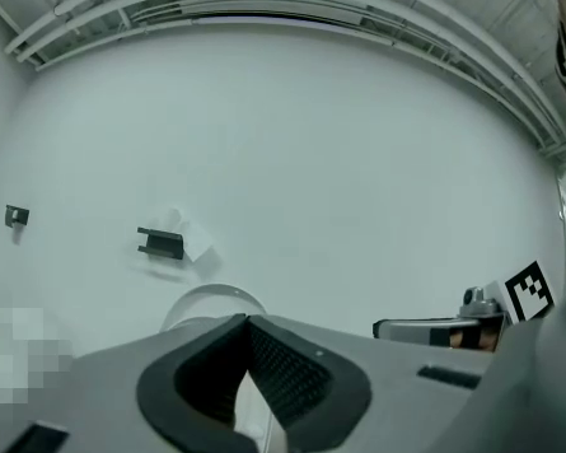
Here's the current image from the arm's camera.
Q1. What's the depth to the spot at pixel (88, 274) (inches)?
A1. 23.7 in.

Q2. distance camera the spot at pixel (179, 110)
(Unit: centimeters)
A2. 79.7 cm.

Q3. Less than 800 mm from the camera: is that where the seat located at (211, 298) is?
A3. Yes.

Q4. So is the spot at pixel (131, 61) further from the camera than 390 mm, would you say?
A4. Yes.

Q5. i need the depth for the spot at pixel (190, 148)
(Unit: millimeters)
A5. 769 mm.

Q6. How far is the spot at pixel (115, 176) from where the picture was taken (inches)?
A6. 27.4 in.

